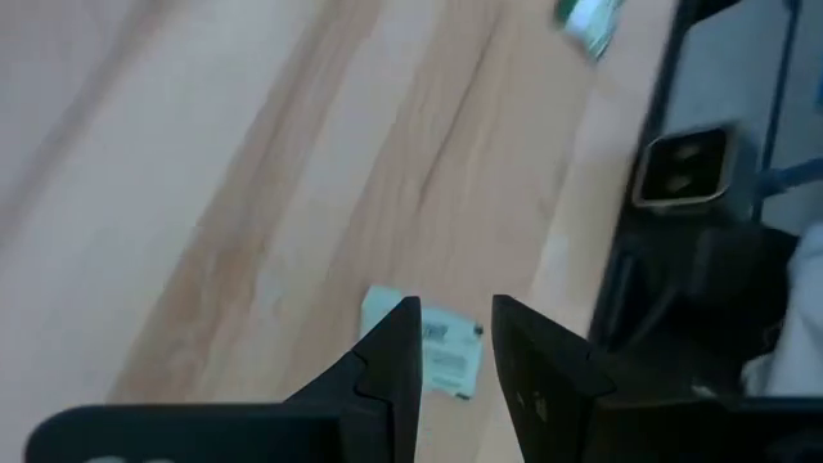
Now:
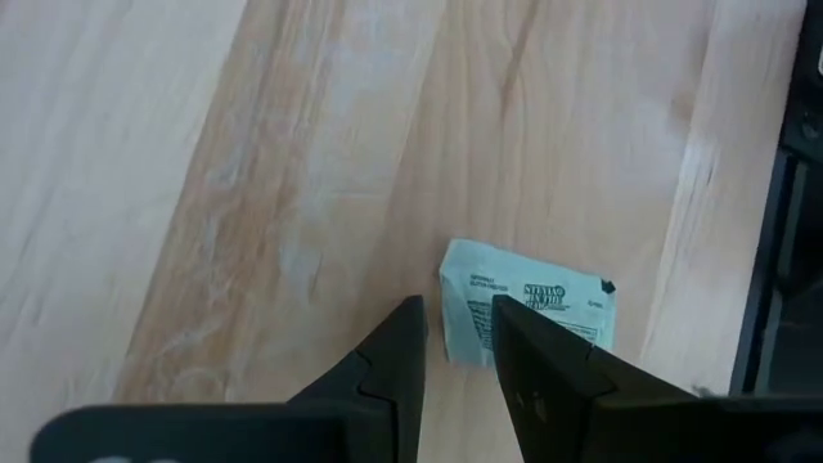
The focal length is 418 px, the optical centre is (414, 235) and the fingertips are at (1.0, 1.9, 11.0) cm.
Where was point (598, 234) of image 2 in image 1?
[476, 293]
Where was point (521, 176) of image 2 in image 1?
[427, 248]
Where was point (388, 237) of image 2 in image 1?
[331, 280]
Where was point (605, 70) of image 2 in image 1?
[493, 182]
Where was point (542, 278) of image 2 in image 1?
[433, 319]
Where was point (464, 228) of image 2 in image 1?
[384, 278]
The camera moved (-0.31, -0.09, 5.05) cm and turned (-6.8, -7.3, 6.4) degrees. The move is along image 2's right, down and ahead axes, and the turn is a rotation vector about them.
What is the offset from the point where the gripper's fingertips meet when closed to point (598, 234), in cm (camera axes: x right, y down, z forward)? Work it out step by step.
In image 1: (476, 293)
Lens distortion: small
With the camera's turn undone = (476, 293) rotated by (6.8, 7.3, -6.4) degrees = (534, 234)
Parallax in x = 534 − 598 = -64 px
Pixels from centre = 534 − 414 = 120 px
Depth = (focal length × move right − pixels from centre × move ahead) / parallax = (418 × (-0.31) − 120 × 5.05) / (-64) = (-129.58 − 606) / (-64) = -735.58 / (-64) = 11.5 cm
Right of the camera = (x − centre x) × depth / focal length = (598 − 414) × 11.5 / 418 = 5.1 cm
Down from the camera = (y − centre y) × depth / focal length = (234 − 235) × 11.5 / 418 = 0.0 cm
From the fingertips = (right, down, depth) − fingertips = (5.1, 0.0, 11.5) − (1.0, 1.9, 11.0) = (4.1, -1.9, 0.5) cm
Between the fingers? maybe
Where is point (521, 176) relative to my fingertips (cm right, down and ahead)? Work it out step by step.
In image 1: (427, 248)
Lens distortion: small
With the camera's turn undone = (427, 248) rotated by (6.8, 7.3, -6.4) degrees = (480, 194)
Parallax in x = 480 − 521 = -41 px
Pixels from centre = 480 − 414 = 66 px
Depth = (focal length × move right − pixels from centre × move ahead) / parallax = (418 × (-0.31) − 66 × 5.05) / (-41) = (-129.58 − 333.3) / (-41) = -462.88 / (-41) = 11.3 cm
Right of the camera = (x − centre x) × depth / focal length = (521 − 414) × 11.3 / 418 = 2.9 cm
Down from the camera = (y − centre y) × depth / focal length = (176 − 235) × 11.3 / 418 = -1.6 cm
From the fingertips = (right, down, depth) − fingertips = (2.9, -1.6, 11.3) − (1.0, 1.9, 11.0) = (1.9, -3.5, 0.3) cm
Between the fingers? no
